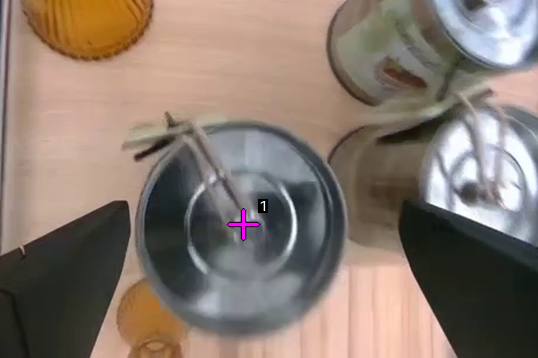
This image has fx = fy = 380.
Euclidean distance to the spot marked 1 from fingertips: 2.6 cm.
